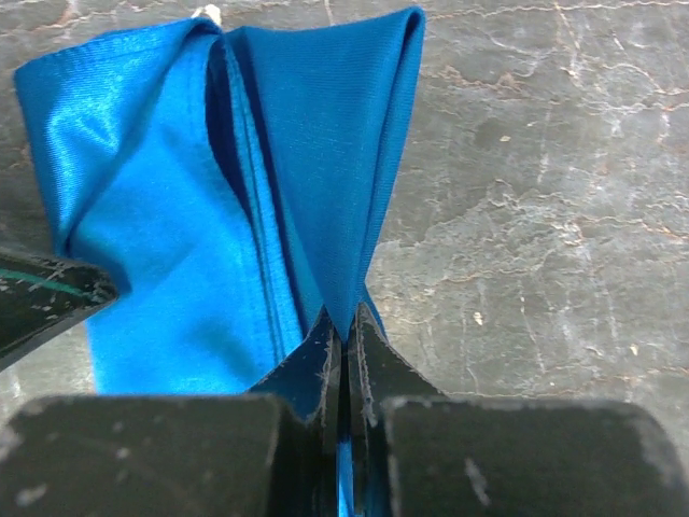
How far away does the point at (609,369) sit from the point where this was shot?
20.1 cm
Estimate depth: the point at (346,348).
10.4 cm
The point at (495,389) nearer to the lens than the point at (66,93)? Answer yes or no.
no
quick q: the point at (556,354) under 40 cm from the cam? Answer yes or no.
yes
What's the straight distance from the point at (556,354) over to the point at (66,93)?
21.5 cm
